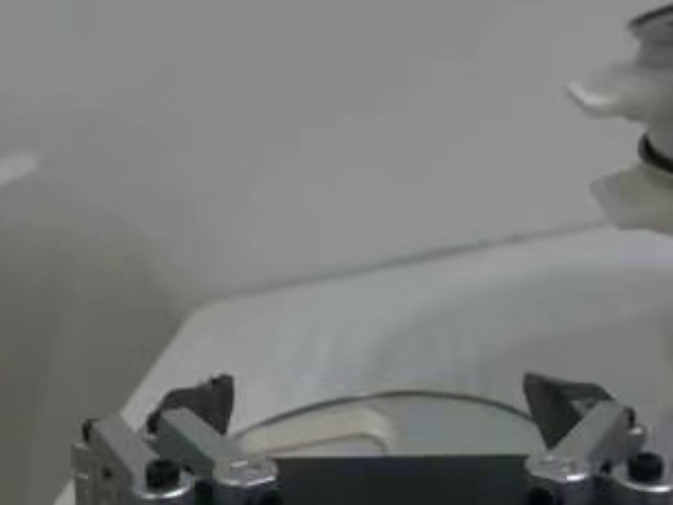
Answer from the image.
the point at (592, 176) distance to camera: 29.0 inches.
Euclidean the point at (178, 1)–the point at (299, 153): 7.7 inches.
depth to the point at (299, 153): 29.8 inches.
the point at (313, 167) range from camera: 29.9 inches.
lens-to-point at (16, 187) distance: 31.3 inches.
